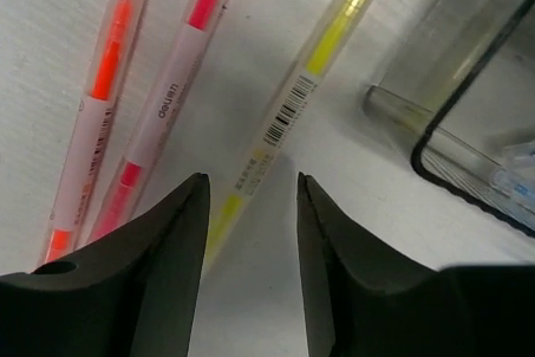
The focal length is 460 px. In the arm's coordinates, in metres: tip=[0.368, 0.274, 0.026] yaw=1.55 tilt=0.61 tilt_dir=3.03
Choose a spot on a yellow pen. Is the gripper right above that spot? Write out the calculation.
Yellow pen: pixel (346, 10)
Where the gripper would land: (251, 172)
Error right in the image ≈ 0.030 m
Error up in the image ≈ 0.056 m
Image right, in the arm's axes = (cos(yaw), sin(yaw)) = (cos(1.55), sin(1.55)) = (0.021, 1.000)
Image up, in the arm's axes = (-sin(yaw), cos(yaw)) = (-1.000, 0.021)
Move = error right · image right + error up · image up = 0.030 · (0.021, 1.000) + 0.056 · (-1.000, 0.021) = (-0.055, 0.031) m
Target = tip + move = (0.368, 0.274) + (-0.055, 0.031) = (0.313, 0.305) m
Distance to move = √((-0.055)² + 0.031²) = 0.063 m
Lined up (within 0.02 m)? 0.063 ≥ 0.02, so no
